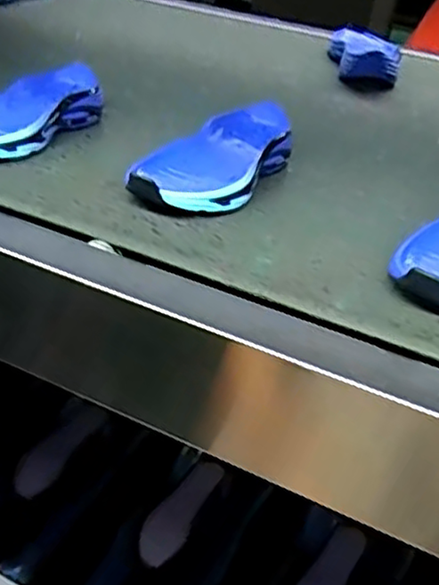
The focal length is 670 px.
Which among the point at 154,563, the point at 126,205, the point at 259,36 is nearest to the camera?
the point at 126,205

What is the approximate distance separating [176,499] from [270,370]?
0.656 ft

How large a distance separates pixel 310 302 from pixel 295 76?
51.7 centimetres

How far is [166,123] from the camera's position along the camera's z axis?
698 millimetres

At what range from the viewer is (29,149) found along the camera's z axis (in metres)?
0.563

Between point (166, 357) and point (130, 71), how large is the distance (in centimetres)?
33.9

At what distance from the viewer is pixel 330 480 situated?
0.811m

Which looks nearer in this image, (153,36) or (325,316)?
(325,316)

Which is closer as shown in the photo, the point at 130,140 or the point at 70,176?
the point at 70,176

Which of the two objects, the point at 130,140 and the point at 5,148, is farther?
the point at 130,140

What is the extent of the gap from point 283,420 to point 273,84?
1.325 ft

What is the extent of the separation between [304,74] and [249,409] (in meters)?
0.418

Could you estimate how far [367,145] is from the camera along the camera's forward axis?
695 millimetres

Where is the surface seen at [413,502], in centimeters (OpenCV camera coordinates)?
(22.9, 25.2, 78.5)

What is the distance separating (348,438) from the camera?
31.96 inches

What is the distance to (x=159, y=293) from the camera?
0.407m

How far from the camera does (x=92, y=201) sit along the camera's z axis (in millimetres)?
517

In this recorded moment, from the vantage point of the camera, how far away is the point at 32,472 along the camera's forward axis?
80.9cm

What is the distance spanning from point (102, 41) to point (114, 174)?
0.421 metres

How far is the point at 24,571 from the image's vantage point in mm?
714

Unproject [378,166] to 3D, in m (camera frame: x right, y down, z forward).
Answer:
(0.143, -0.110, 0.649)

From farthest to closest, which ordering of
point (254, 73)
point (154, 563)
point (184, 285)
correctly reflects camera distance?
point (254, 73) > point (154, 563) > point (184, 285)

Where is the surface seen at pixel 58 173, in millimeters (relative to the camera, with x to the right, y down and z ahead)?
(-132, -94, 550)
